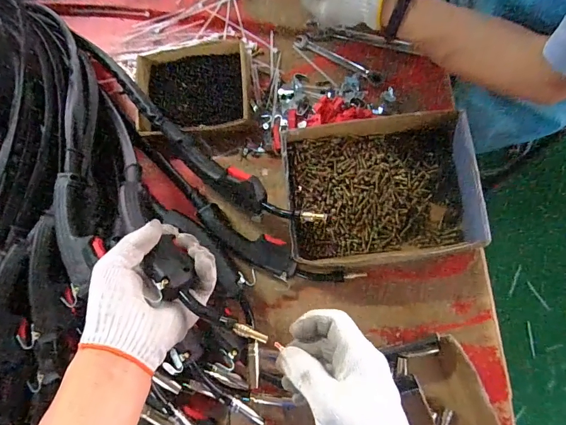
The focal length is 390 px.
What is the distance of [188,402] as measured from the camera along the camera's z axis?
0.541 metres

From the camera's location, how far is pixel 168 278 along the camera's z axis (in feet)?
1.254

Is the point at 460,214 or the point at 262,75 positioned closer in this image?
the point at 460,214

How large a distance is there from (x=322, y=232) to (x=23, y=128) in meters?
0.478

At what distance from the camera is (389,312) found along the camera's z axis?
553 millimetres

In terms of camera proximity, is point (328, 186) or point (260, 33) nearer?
point (328, 186)

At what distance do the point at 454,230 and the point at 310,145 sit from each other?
0.236 m

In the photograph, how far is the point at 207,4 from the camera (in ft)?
2.187

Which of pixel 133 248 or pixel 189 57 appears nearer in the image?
pixel 133 248

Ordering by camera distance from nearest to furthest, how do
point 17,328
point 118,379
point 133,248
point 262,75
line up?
point 118,379
point 133,248
point 17,328
point 262,75

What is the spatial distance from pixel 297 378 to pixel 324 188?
298mm

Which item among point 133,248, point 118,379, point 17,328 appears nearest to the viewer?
point 118,379

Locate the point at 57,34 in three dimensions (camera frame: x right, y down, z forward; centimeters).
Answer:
(-35.9, -28.2, 61.8)

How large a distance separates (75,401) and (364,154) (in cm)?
44.8

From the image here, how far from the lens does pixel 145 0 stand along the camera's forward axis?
0.678 meters

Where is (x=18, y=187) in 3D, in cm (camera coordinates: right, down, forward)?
(-39.0, -3.7, 57.3)

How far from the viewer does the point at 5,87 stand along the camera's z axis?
2.019 feet

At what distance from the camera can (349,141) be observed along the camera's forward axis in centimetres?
57.0

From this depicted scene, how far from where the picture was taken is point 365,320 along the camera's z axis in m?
0.553

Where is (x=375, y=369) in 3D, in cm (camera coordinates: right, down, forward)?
(8.1, 13.7, 34.0)

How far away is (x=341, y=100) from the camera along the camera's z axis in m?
0.583

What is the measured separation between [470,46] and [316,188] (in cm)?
26.4

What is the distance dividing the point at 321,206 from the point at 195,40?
1.165ft
